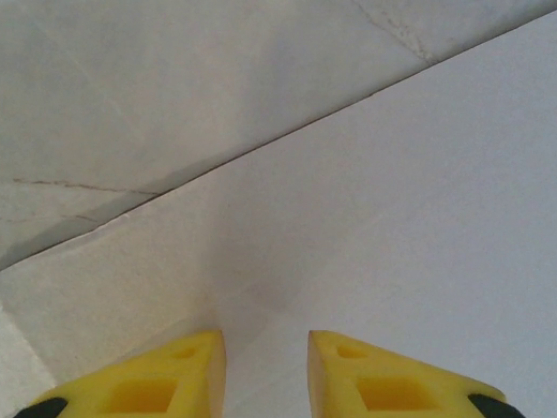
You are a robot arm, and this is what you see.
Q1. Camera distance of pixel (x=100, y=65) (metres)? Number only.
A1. 0.068

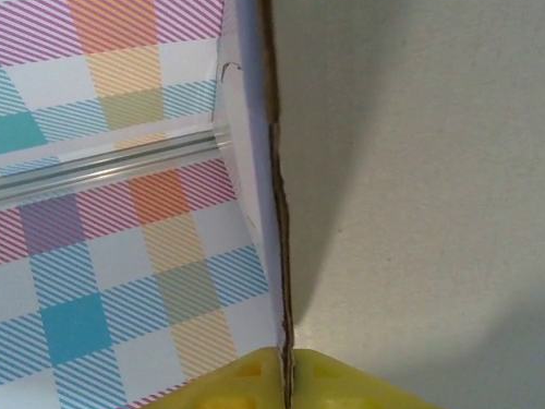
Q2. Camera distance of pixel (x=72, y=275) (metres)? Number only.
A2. 0.678

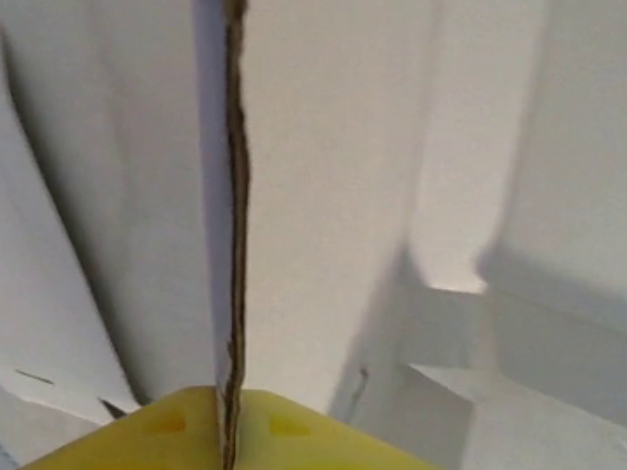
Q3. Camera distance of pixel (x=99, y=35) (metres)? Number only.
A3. 0.276

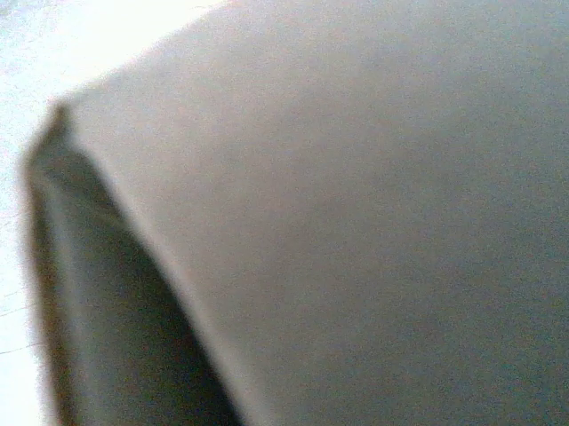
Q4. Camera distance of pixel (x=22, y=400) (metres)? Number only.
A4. 0.194

